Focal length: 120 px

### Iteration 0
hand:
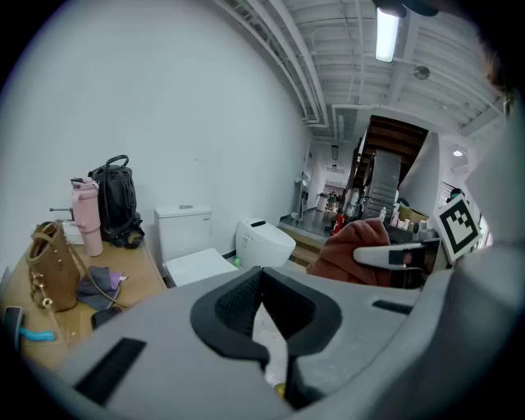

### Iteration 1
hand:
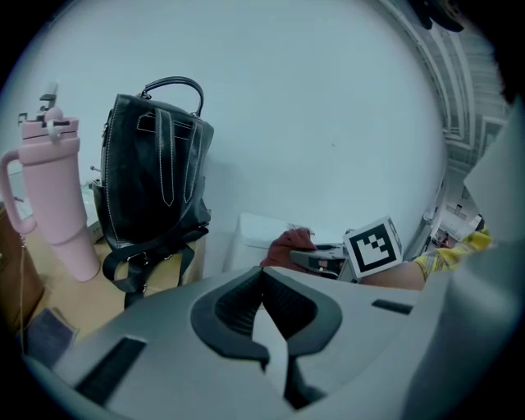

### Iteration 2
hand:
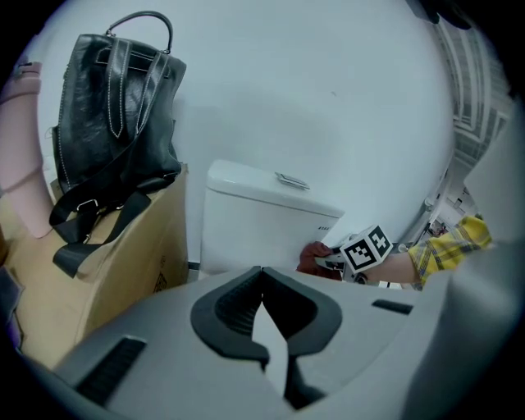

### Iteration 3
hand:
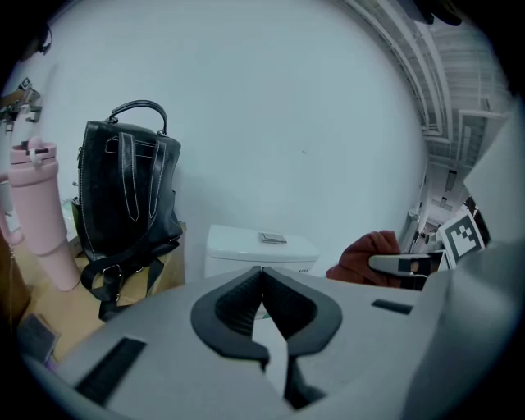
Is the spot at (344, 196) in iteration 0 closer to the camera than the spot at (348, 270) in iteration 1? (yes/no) No
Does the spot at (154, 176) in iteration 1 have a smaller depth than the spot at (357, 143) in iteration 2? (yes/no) Yes
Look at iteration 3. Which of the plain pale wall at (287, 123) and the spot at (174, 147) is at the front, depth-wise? spot at (174, 147)
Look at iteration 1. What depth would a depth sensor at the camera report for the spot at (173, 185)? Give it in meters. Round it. 0.2
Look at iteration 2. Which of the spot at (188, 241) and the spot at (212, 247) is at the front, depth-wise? spot at (212, 247)
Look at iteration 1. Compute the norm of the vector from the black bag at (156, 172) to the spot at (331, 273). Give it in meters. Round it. 0.3
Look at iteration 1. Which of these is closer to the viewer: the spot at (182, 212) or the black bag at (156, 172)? black bag at (156, 172)
